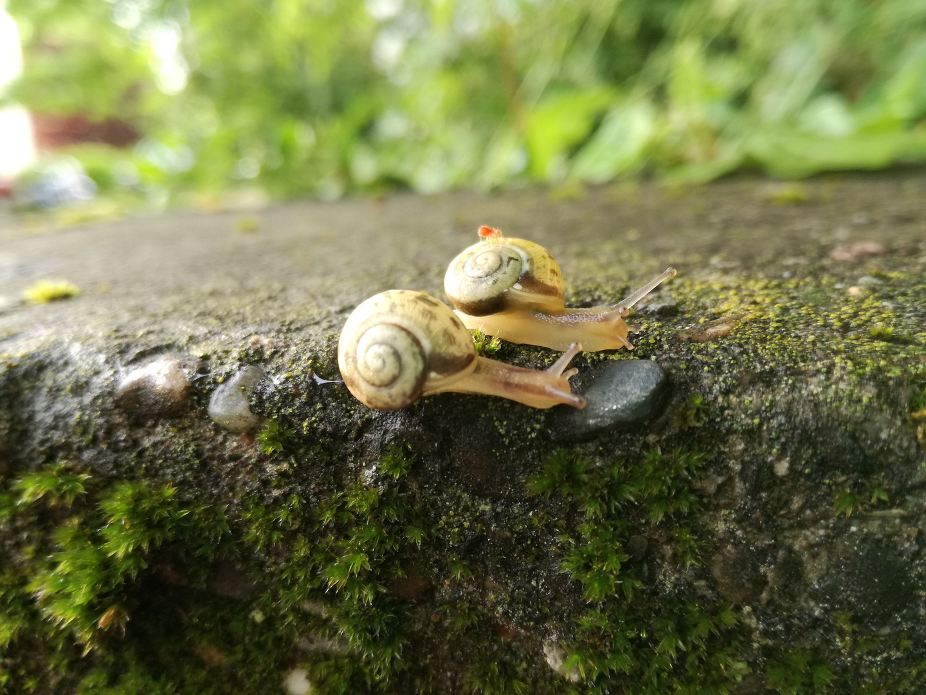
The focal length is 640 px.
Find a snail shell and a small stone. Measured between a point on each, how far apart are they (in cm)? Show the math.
Snail shell: at (402, 349), depth ~ 6.3 cm
Small stone: at (617, 399), depth ~ 6.4 cm
Difference across the image ~ 2.2 cm
Depth difference = 6.4 - 6.3 = 0.1 cm
Straight-line distance = sqrt(difference across the image**2 + depth difference**2) = sqrt(2.2**2 + 0.1**2) = 2.2 cm
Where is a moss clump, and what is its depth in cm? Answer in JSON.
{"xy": [51, 291], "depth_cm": 10.2}
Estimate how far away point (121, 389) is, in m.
0.07
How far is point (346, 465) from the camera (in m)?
0.07
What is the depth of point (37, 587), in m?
0.07
